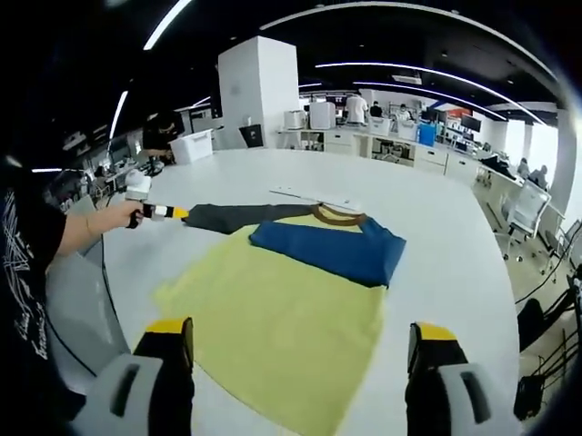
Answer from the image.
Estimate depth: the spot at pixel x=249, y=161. 101.8 cm
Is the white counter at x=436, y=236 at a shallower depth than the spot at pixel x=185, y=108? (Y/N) Y
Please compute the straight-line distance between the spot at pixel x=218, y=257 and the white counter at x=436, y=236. 49.4 cm
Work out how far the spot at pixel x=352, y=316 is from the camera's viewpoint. 24.5 cm
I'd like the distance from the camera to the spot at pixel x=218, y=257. 36.1 cm
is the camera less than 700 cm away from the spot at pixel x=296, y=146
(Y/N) Y
